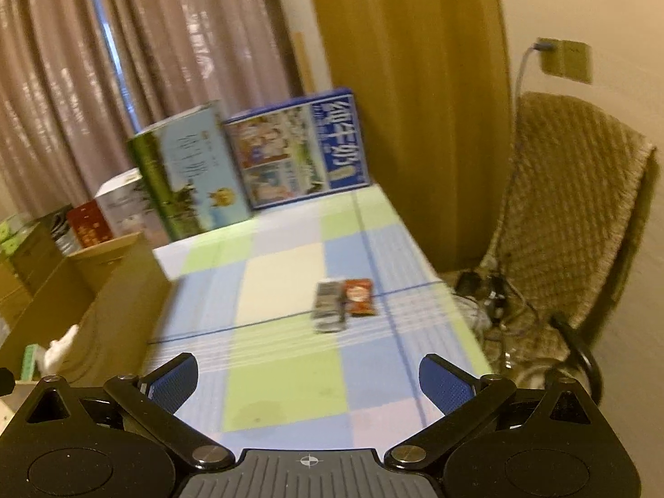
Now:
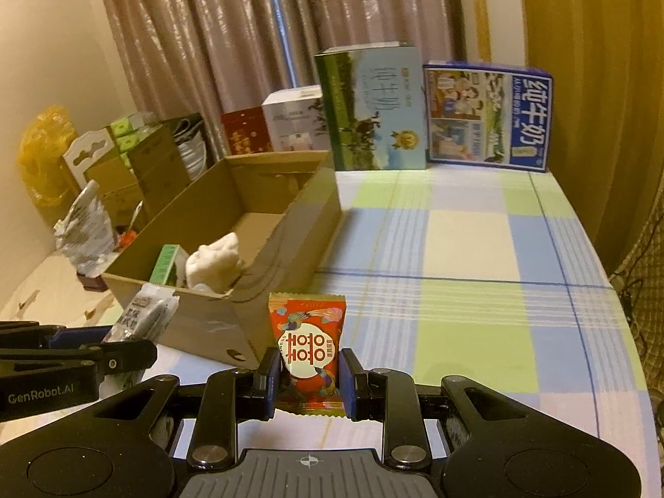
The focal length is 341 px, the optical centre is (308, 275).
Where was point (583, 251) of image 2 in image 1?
[405, 254]
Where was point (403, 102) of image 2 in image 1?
[210, 163]
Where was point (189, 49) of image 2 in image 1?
[52, 142]
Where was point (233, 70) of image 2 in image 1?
[93, 156]
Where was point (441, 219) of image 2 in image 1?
[256, 266]
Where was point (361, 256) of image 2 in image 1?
[185, 320]
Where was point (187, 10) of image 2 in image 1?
[46, 103]
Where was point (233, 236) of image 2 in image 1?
[75, 327]
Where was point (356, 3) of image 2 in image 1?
[193, 65]
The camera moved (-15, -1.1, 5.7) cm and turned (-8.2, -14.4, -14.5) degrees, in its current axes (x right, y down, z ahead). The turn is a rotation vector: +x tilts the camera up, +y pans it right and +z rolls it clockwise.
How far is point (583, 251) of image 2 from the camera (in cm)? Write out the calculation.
Same point in image 1: (405, 254)
Lens distortion: too large to triangulate
Depth by eye: about 41.8 cm
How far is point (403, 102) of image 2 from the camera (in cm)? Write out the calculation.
Same point in image 1: (210, 163)
Lens distortion: too large to triangulate
Depth by eye: about 59.3 cm
